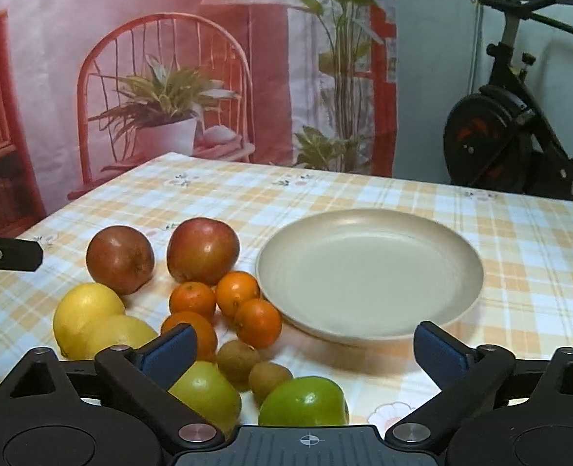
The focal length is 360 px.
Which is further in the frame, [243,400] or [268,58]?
[268,58]

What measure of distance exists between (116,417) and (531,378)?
0.096m

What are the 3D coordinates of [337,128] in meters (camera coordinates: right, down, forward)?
(0.142, -0.295, 0.996)

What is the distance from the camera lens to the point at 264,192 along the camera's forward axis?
51.1cm

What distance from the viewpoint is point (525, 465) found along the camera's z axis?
3.9 centimetres

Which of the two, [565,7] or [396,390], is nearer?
[396,390]

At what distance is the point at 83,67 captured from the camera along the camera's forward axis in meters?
0.601

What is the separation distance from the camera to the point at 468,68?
1423 mm

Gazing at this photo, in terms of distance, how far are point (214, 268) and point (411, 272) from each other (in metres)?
0.173

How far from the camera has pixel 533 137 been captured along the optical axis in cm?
105.7

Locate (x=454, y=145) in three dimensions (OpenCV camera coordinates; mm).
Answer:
(712, -376, 1406)

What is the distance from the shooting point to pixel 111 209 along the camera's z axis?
497 mm

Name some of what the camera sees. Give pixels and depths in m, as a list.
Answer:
- checked tablecloth (566, 269): 0.294 m
- exercise bike (534, 118): 0.996 m
- empty beige plate (371, 269): 0.323 m

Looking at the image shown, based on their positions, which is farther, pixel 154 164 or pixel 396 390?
pixel 154 164

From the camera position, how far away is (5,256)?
164mm

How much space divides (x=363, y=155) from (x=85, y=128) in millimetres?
783

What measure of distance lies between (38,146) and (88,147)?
4.53 inches

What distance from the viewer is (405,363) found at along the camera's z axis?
0.229 metres
